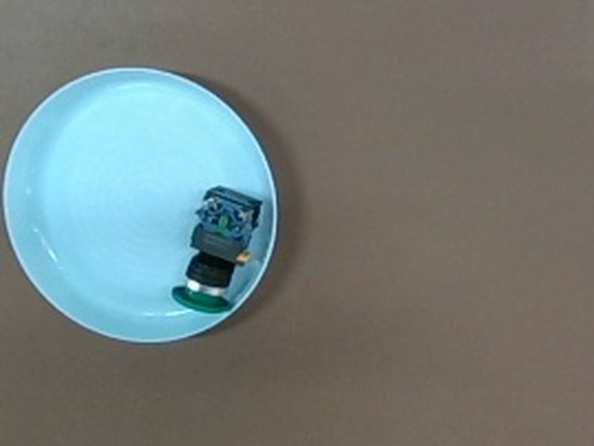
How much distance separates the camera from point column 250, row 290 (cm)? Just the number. 58.0
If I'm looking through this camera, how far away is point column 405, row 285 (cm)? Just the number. 58.1
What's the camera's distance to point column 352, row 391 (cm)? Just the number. 60.5
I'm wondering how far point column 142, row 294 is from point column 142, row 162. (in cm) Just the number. 9.2
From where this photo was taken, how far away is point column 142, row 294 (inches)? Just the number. 24.5
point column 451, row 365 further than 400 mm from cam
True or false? True
